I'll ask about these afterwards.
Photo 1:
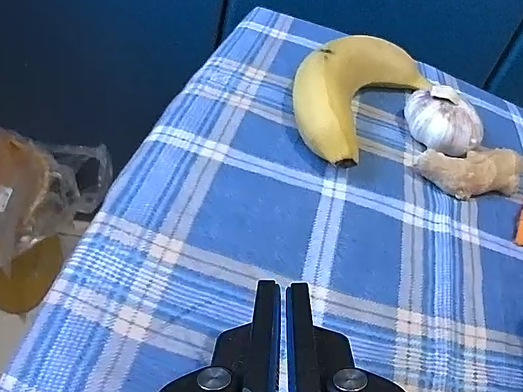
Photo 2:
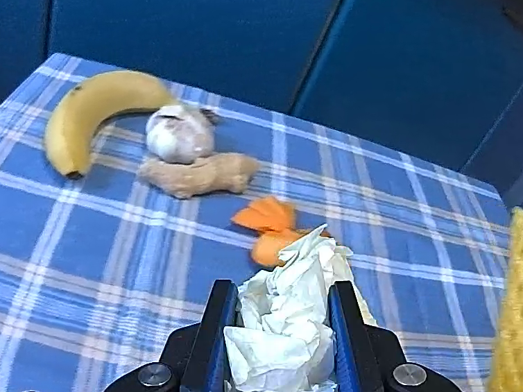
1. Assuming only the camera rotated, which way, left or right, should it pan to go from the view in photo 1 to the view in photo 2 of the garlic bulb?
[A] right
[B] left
A
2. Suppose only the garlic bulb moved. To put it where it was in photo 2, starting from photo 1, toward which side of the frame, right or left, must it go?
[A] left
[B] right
A
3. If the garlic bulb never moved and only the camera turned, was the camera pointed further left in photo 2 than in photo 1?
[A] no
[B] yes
A
